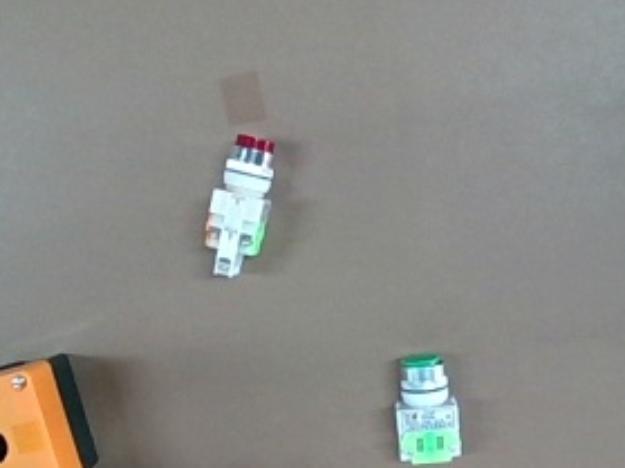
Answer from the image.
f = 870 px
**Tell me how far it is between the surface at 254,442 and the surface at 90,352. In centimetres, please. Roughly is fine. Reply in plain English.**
A straight line from the surface at 254,442 to the surface at 90,352 would be 12 cm long.

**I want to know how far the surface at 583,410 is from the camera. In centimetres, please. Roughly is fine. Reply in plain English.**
The estimated depth of the surface at 583,410 from the camera is 53 cm.

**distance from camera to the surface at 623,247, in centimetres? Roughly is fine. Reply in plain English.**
The surface at 623,247 appears at a camera distance of 53 cm.

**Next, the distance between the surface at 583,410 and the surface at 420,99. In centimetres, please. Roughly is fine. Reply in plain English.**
The actual distance between the surface at 583,410 and the surface at 420,99 is close to 22 cm.

